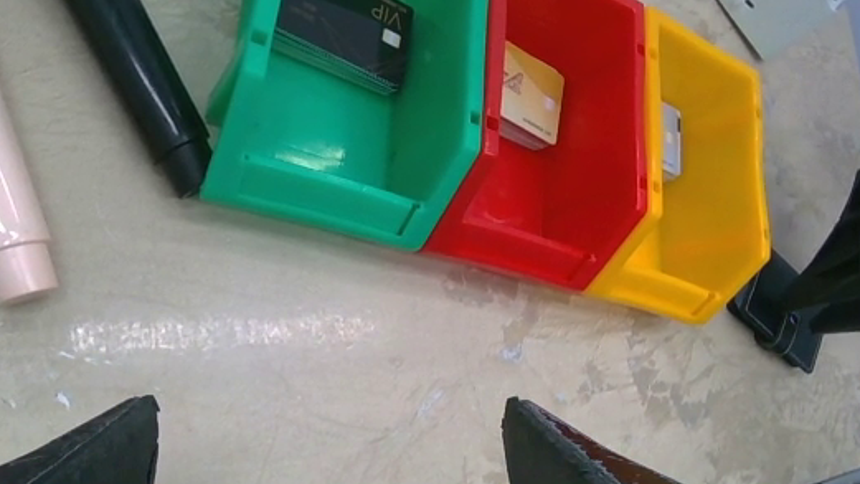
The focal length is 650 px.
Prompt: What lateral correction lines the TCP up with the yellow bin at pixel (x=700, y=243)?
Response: 25.1 cm right

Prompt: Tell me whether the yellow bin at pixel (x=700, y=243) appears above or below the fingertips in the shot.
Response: above

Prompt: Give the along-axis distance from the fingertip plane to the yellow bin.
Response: 25.4 cm

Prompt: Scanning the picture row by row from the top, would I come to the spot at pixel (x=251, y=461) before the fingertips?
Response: no

